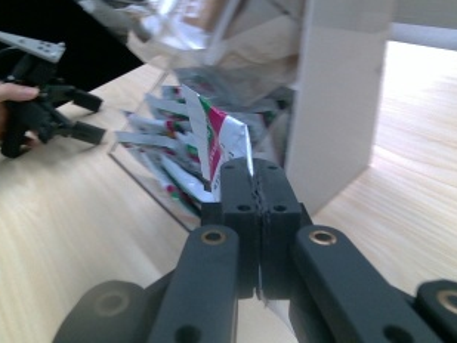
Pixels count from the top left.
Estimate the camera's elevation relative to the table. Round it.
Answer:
about 0.23 m
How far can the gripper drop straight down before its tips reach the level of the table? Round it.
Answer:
about 0.15 m
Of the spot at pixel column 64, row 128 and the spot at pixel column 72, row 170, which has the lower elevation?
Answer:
the spot at pixel column 72, row 170
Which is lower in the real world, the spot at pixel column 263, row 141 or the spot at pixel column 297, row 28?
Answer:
the spot at pixel column 263, row 141
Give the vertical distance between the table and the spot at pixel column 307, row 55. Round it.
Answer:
about 0.14 m
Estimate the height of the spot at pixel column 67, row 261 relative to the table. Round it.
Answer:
about 0.00 m
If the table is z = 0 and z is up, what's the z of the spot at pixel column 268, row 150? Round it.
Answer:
about 0.09 m
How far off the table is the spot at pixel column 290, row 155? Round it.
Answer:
about 0.08 m
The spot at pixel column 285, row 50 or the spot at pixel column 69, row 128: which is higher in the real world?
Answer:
the spot at pixel column 285, row 50
